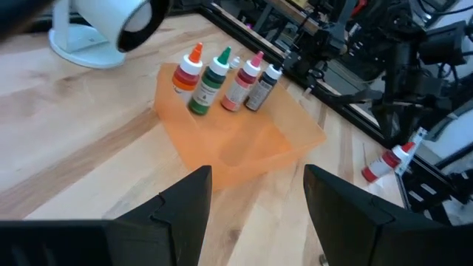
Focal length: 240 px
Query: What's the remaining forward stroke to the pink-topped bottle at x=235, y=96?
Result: 33.0 cm
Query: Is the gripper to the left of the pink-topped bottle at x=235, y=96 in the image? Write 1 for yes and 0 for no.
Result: 0
